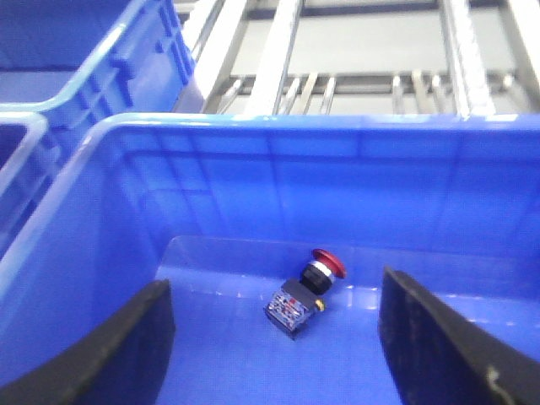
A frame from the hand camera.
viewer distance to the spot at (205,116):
33.2 cm.
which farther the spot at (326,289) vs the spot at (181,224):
The spot at (181,224).
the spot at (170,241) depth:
45.1 cm.
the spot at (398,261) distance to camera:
40.3 cm.
